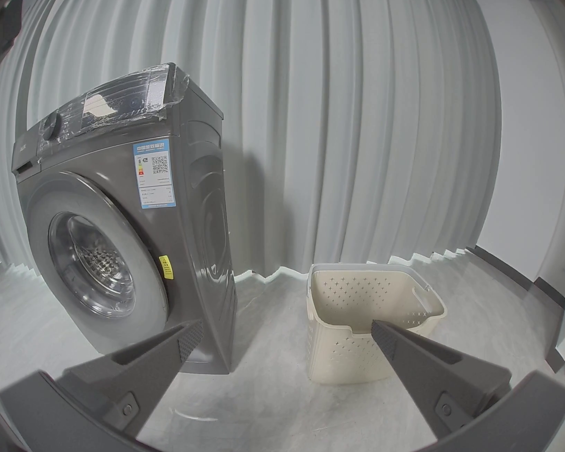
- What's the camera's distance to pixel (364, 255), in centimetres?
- 110.3 cm.
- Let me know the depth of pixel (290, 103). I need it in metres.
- 0.747 m.
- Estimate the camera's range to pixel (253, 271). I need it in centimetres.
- 108.6 cm.
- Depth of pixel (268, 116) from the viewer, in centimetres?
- 72.5 cm.
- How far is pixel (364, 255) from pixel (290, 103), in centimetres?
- 97.1 cm.
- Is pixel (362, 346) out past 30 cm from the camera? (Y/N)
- Y.
